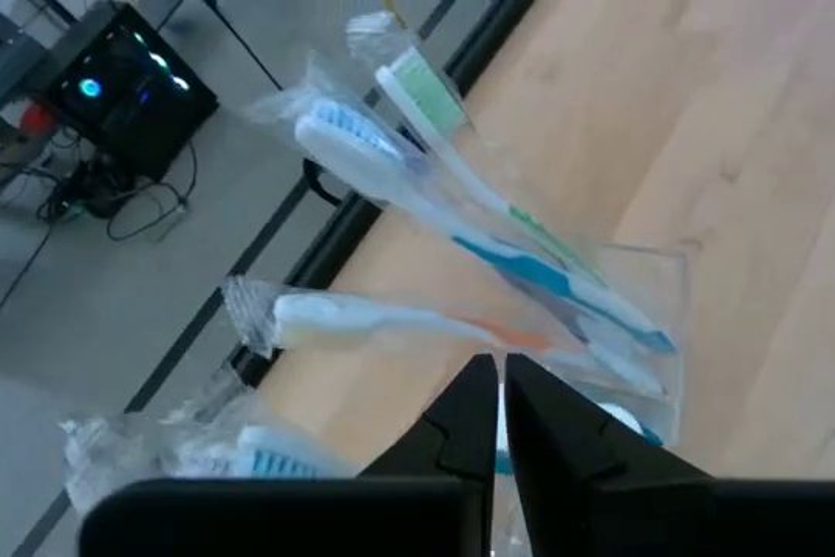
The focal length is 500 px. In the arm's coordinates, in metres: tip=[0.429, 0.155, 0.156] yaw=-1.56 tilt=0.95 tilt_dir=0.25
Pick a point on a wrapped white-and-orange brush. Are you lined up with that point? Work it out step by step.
Wrapped white-and-orange brush: at (384, 322)
Spot straight below the gripper: (576, 492)
Error right in the picture ≈ -0.040 m
Error up in the picture ≈ 0.031 m
Picture right, in the arm's axes = (cos(yaw), sin(yaw)) = (cos(-1.56), sin(-1.56)) = (0.011, -1.000)
Picture up, in the arm's axes = (-sin(yaw), cos(yaw)) = (1.000, 0.011)
Move = error right · picture right + error up · picture up = -0.040 · (0.011, -1.000) + 0.031 · (1.000, 0.011) = (0.031, 0.040) m
Target = tip + move = (0.429, 0.155) + (0.031, 0.040) = (0.460, 0.195) m
Length of the move = √(0.031² + 0.040²) = 0.051 m
Lined up (within 0.02 m)? 0.051 ≥ 0.02, so no
